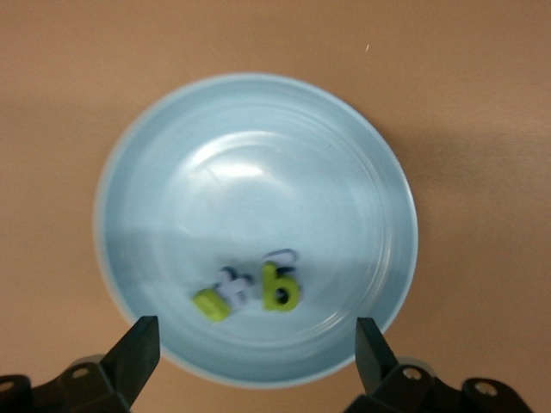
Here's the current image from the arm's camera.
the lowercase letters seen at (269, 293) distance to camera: 0.216 m.
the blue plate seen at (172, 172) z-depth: 0.221 m.
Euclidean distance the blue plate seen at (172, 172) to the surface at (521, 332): 0.260 m.
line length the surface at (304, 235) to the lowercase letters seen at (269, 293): 0.044 m.
